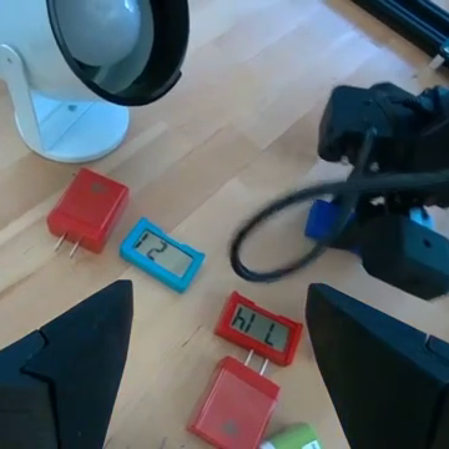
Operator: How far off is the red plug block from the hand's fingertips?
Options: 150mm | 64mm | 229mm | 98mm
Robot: 229mm
